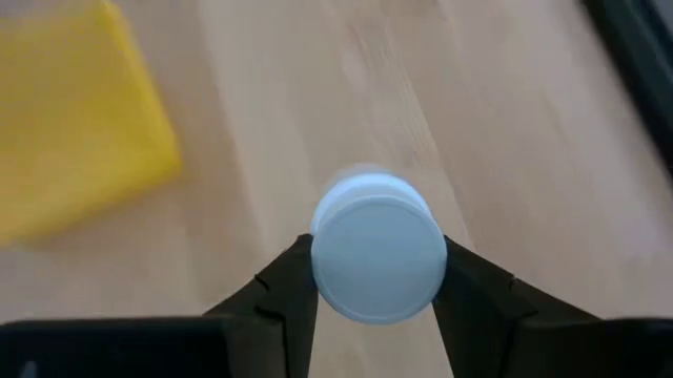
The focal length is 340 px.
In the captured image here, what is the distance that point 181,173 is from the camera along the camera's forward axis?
248 mm

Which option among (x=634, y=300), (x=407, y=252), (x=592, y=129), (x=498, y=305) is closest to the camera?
(x=498, y=305)

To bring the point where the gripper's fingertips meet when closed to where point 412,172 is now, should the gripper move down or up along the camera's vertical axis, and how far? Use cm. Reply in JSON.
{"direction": "up", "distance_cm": 3.2}

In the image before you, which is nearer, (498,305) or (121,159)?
(498,305)

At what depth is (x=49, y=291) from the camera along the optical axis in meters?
0.227

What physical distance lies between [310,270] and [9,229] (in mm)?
260

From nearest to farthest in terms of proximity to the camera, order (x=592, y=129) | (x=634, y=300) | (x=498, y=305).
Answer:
(x=498, y=305) → (x=634, y=300) → (x=592, y=129)

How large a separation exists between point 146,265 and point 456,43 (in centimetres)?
29.1

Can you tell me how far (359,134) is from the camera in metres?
0.259

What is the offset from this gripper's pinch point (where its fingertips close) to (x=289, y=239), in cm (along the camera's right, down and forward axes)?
(-4.4, 1.6, 13.0)

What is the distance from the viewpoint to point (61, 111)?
0.252 meters

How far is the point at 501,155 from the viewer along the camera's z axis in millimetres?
258

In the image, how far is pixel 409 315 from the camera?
0.086m

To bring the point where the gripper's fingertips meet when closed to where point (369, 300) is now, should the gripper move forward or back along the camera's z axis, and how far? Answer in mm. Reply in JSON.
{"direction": "back", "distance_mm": 24}

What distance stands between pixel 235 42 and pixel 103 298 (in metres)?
0.212

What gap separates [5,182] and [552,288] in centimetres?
39.0

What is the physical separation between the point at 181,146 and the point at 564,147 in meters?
0.291

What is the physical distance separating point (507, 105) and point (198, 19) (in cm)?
25.9

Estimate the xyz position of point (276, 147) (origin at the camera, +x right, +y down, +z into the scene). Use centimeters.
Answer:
(-4.6, -3.2, 25.5)

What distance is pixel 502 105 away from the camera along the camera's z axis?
26.7 cm

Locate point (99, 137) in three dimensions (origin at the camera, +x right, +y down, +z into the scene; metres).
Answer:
(-0.176, -0.040, 0.249)

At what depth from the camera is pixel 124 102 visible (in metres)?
0.256

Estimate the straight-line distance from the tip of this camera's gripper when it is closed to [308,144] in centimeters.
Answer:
16.0

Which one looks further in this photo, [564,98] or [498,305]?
[564,98]

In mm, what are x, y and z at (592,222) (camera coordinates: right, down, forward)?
(186, 23, 247)

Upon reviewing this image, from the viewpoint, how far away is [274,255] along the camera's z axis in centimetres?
23.6

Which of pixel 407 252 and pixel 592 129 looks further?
pixel 592 129
